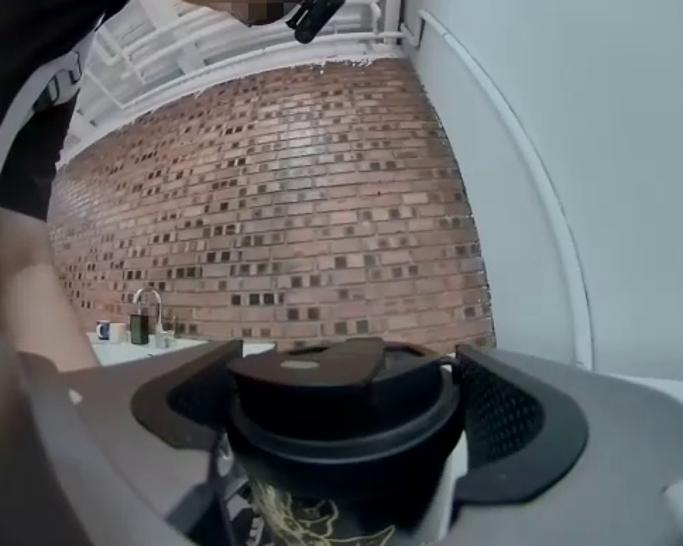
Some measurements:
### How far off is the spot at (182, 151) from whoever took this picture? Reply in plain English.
The camera is 948 mm from the spot at (182, 151).

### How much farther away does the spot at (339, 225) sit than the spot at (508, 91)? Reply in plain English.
It's 426 mm farther away.

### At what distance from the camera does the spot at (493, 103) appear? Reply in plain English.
Maybe 460 mm.

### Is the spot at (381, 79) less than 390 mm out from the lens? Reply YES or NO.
NO

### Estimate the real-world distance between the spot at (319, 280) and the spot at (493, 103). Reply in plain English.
Looks like 854 mm.

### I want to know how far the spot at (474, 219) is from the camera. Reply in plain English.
Maybe 772 mm.

